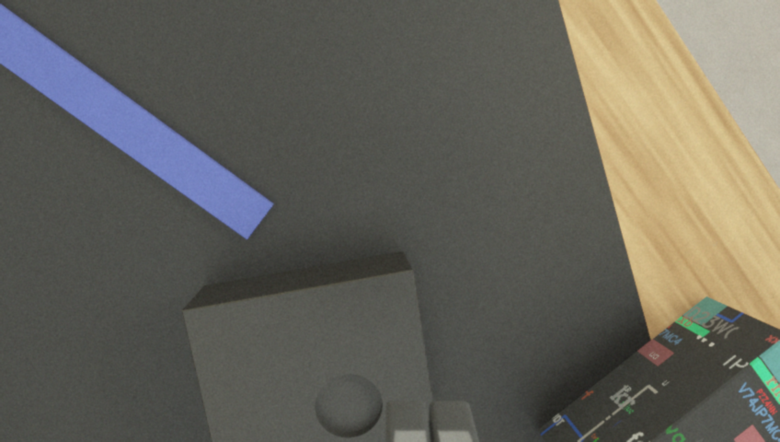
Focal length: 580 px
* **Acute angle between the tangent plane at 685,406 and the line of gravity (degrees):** 1°
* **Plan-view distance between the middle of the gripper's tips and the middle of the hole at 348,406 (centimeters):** 4 cm
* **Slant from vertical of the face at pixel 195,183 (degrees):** 90°
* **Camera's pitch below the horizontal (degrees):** 80°
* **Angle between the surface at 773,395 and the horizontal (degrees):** 0°
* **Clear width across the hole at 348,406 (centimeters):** 3 cm
